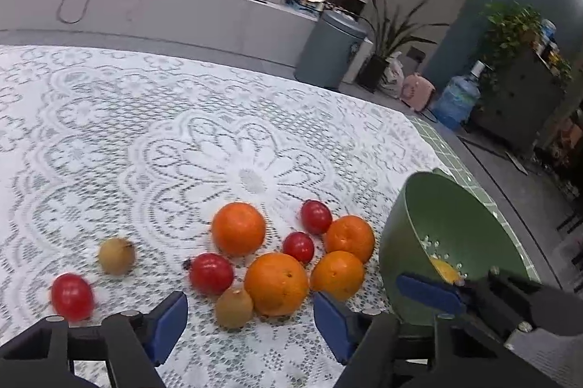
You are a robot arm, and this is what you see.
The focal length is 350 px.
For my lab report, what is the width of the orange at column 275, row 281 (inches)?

1.7 inches.

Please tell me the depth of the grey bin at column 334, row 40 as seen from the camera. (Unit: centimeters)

148.0 centimeters.

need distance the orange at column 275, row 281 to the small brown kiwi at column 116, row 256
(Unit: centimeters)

11.2 centimeters.

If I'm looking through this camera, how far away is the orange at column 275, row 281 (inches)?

9.4 inches.

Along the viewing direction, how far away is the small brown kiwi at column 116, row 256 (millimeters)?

224 millimeters.

